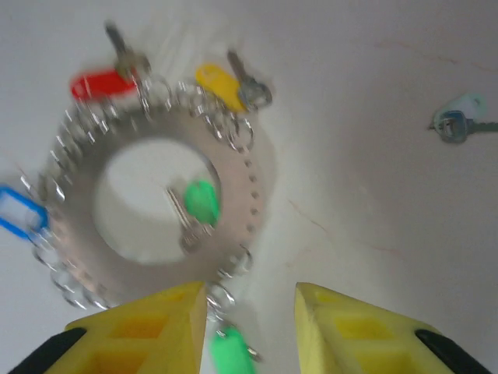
Q1. Does the red-tagged key located at <103, 83> appear somewhere other than left of the photo's centre?
A1. no

Q2. Would a robot be mistaken if it reported that the red-tagged key located at <103, 83> appears right of the yellow-tagged key located at <212, 77> in the camera image?
A2. yes

Q3. Sweeping a ruler's edge top-to-bottom across the picture, which object does it meet first, the green tag located at <232, 358> or the yellow-tagged key located at <212, 77>?
A3. the yellow-tagged key

Q4. If the robot must leave behind whichever item appears nearer the top of the photo, which of the green tag located at <232, 358> or the red-tagged key located at <103, 83> does it take?
A4. the green tag

